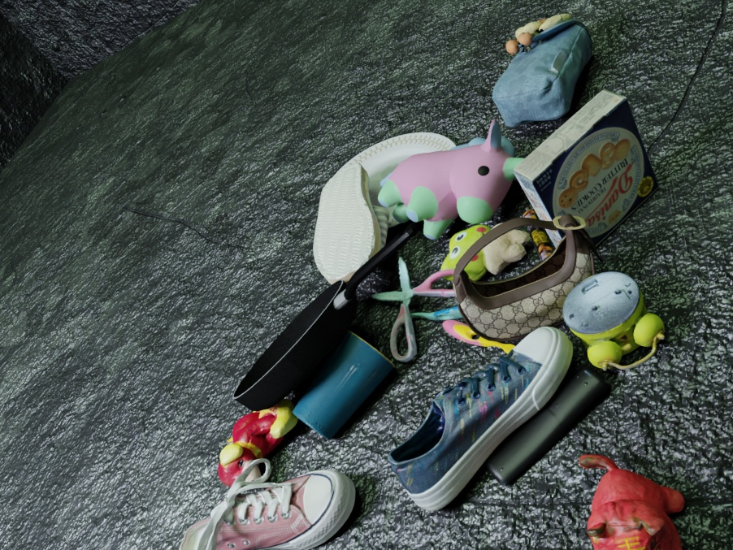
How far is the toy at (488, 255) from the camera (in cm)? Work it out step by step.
Opposite edges: (447, 252), (526, 252)
Real span across the line of sight ~ 10.2 cm
Span in pixels = 526 - 447 = 79 px
Focal length ~ 750 px
Distance from the camera = focal length * real span / span in pixels = 750 * 10.2 / 79 = 96.8 cm
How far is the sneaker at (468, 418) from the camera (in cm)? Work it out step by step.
Opposite edges: (560, 330), (405, 488)
Real span across the line of sight ~ 23.1 cm
Span in pixels = sqrt((560 - 405)**2 + (488 - 330)**2) = 221 px
Distance from the camera = focal length * real span / span in pixels = 750 * 23.1 / 221 = 78.4 cm
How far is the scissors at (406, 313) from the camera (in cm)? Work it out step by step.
Opposite edges: (452, 269), (395, 360)
Real span across the line of sight ~ 13.9 cm
Span in pixels = sqrt((452 - 395)**2 + (360 - 269)**2) = 107 px
Distance from the camera = focal length * real span / span in pixels = 750 * 13.9 / 107 = 97.4 cm
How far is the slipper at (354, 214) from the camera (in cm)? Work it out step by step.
Opposite edges: (348, 162), (348, 278)
Real span across the line of sight ~ 17.3 cm
Span in pixels = 278 - 162 = 116 px
Distance from the camera = focal length * real span / span in pixels = 750 * 17.3 / 116 = 111.9 cm
